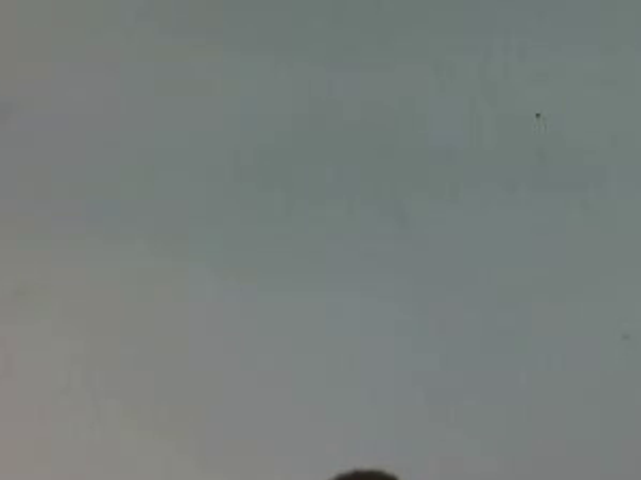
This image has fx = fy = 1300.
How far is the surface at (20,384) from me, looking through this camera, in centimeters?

That's 47.3 cm.

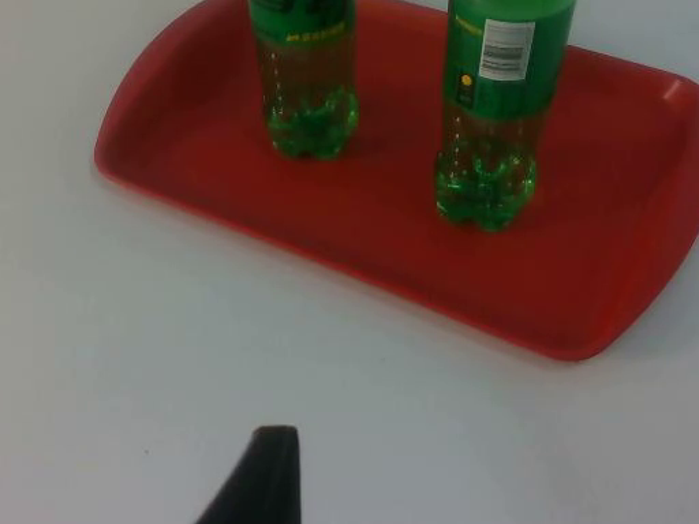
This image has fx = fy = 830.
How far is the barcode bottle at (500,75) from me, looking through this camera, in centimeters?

That's 41.9 cm.

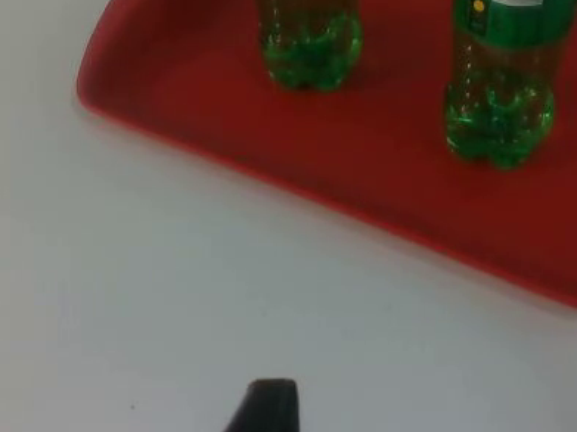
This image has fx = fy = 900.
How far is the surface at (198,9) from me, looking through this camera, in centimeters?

That's 60.8 cm.

